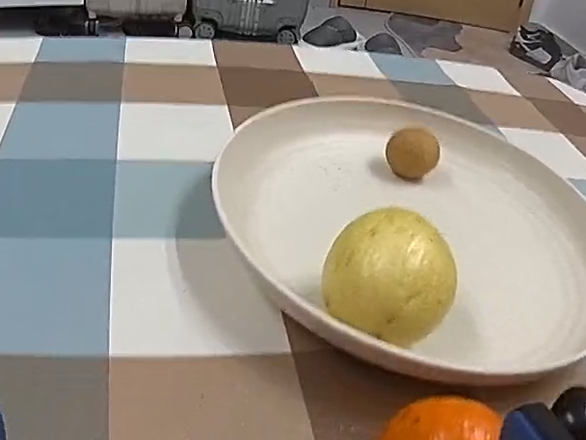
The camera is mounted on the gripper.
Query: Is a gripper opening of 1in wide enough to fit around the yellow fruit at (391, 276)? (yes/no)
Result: no
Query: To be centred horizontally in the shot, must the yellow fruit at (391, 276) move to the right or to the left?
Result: left
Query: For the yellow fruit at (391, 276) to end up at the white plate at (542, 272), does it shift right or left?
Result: right
